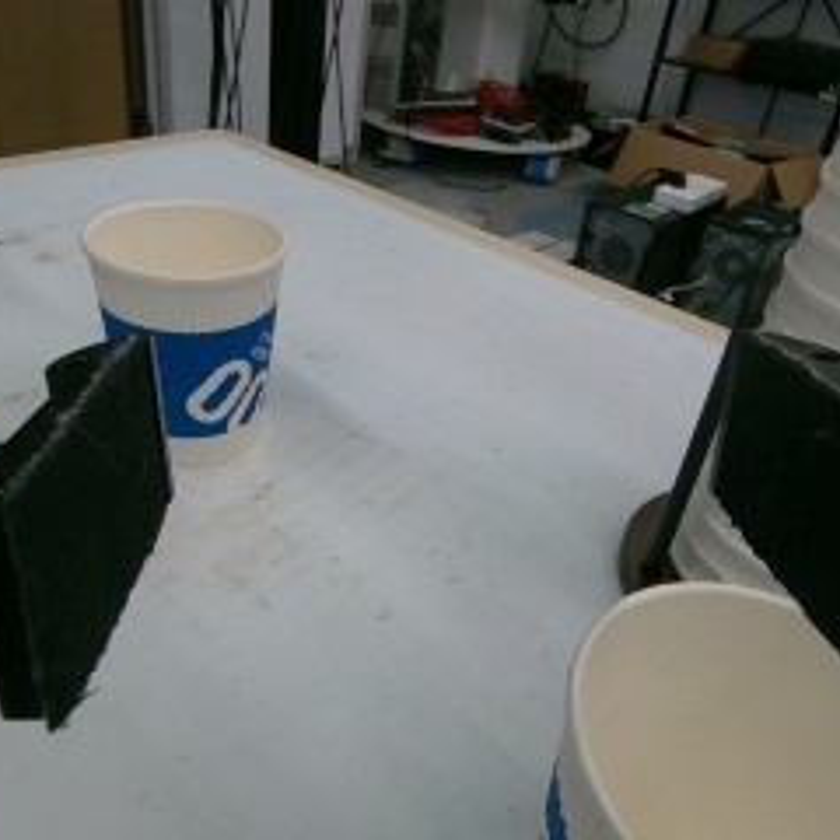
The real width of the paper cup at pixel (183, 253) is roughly 6.0cm.
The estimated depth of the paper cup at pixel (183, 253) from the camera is 32.5cm.
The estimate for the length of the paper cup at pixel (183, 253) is 10.9cm.
